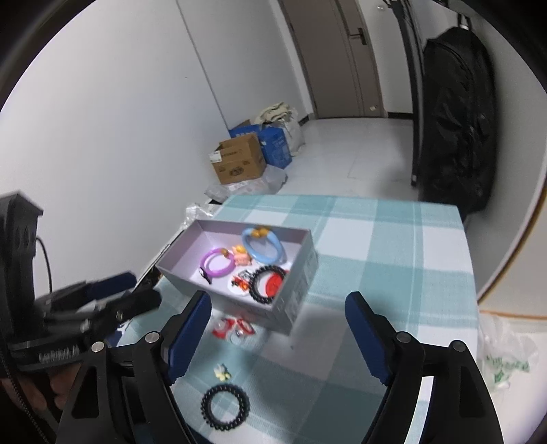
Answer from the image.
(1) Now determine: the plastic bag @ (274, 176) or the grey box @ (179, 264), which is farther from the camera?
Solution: the plastic bag
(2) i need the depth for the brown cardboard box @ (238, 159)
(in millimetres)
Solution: 1085 millimetres
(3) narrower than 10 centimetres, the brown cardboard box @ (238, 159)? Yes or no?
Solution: no
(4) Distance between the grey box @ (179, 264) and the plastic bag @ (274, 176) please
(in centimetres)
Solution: 100.8 centimetres
